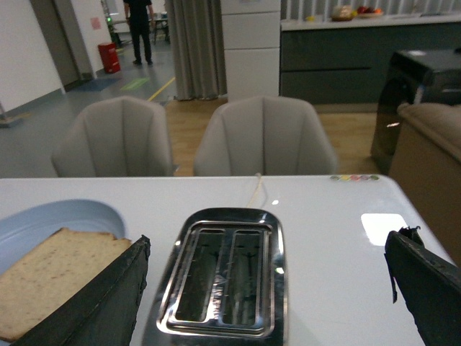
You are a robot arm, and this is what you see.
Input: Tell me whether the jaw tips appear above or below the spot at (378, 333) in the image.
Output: above
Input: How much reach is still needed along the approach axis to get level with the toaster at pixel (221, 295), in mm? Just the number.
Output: 144
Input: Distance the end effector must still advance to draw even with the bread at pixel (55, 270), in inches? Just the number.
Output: 4
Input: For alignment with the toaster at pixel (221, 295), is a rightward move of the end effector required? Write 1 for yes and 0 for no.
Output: 0
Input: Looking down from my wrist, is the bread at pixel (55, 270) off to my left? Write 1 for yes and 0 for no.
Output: 1
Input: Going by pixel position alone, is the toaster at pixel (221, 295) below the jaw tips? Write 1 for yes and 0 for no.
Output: 1
